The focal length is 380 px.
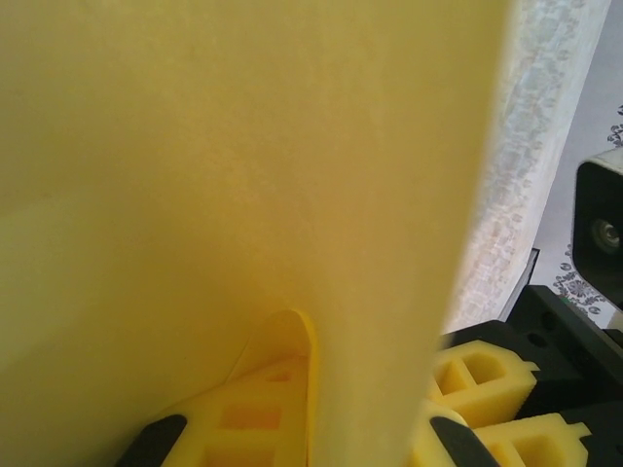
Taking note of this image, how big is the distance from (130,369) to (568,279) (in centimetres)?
71.0

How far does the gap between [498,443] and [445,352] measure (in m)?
0.03

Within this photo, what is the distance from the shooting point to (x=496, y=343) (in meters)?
0.10

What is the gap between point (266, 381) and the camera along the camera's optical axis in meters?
0.08

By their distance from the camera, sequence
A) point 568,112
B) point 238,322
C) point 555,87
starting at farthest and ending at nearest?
point 568,112 → point 555,87 → point 238,322

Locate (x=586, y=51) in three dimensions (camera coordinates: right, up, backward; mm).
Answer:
(254, 168, -342)

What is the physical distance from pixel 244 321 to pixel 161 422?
0.075ft

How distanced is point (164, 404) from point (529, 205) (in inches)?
14.86

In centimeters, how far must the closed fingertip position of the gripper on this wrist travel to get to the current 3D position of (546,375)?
6.0

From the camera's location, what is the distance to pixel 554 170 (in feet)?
1.42

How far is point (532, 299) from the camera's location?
0.396 ft

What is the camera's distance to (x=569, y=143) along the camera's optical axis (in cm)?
52.4

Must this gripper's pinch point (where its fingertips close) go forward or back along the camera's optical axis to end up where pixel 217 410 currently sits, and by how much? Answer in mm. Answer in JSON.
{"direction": "back", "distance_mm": 26}

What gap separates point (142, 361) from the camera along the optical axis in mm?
62

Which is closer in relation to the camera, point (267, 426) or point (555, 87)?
point (267, 426)

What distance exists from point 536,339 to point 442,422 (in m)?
0.07

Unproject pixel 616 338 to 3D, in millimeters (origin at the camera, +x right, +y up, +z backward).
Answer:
(90, -29, -109)

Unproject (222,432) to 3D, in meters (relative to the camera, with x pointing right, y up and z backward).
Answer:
(-0.013, -0.031, -0.060)

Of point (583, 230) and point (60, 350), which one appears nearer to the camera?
point (60, 350)

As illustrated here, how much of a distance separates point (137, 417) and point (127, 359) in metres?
0.01

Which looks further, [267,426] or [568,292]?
[568,292]

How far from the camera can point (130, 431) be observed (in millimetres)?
61

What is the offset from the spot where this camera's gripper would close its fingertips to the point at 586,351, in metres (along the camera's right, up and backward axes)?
(0.074, 0.004, -0.007)

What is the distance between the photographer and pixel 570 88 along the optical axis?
34.1 cm

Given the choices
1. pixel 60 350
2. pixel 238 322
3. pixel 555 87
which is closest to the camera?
pixel 60 350

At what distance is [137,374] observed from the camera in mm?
61

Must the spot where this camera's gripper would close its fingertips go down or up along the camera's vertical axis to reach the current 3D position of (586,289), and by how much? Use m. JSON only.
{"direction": "down", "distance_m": 0.048}
